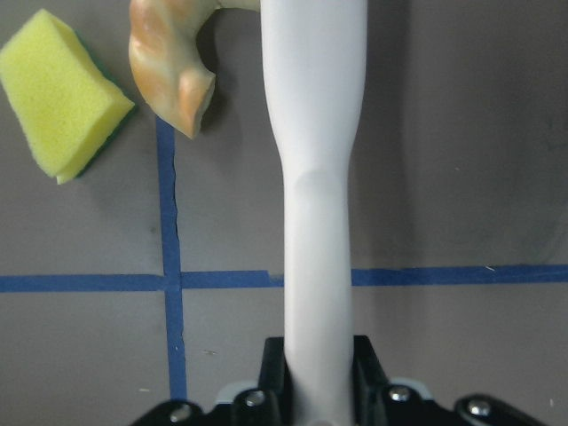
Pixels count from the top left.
**Looking from the camera, how much further away is the point at (101, 209) than the point at (411, 391)? [cm] Leave out the unit.**
11.8

**What is the distance between the camera and the point at (310, 30)? [cm] Leave out the unit.**
13.9

**Which one is more distant from the lens: the point at (103, 226) or the point at (309, 351)?**
point at (103, 226)

**camera to the point at (272, 275) distance pls
[cm] Leave out the unit.**
23.1

